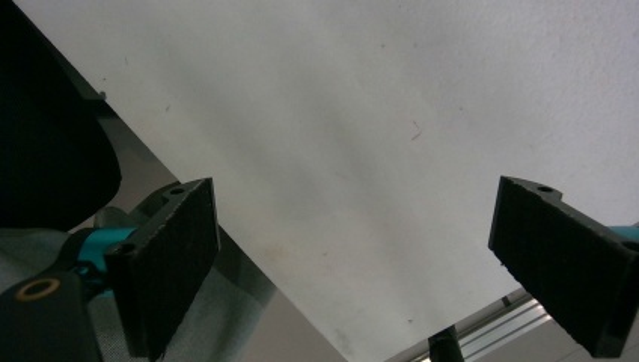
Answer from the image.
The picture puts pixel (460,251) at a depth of 7in.
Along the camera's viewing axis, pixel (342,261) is 7in out.
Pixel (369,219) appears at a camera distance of 6in.
